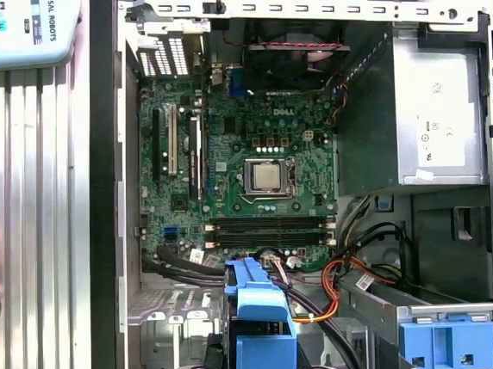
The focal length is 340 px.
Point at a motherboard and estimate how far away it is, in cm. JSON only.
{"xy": [237, 163], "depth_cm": 42.8}
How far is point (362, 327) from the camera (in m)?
0.35
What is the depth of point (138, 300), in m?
0.35
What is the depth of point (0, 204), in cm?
42.8
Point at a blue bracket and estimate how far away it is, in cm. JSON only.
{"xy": [265, 357], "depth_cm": 11.0}
